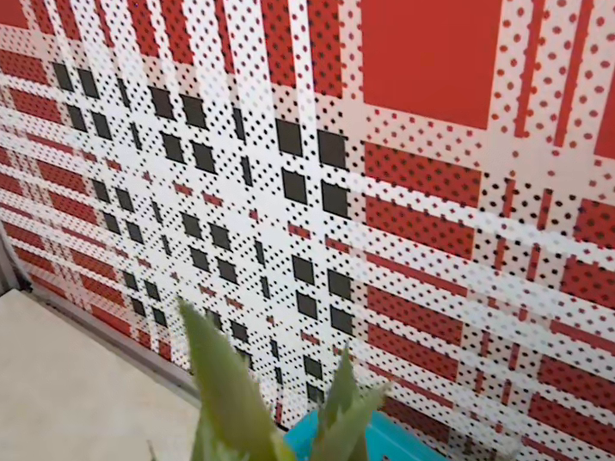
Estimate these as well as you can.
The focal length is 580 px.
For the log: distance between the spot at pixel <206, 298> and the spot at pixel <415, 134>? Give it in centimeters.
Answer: 28.3 cm
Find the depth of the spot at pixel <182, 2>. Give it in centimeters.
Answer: 35.4 cm
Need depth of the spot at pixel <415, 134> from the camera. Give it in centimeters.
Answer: 31.1 cm
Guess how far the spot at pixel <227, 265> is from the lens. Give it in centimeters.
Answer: 47.8 cm
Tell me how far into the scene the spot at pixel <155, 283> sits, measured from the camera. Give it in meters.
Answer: 0.564 m
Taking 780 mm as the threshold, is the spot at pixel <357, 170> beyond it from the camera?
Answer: no
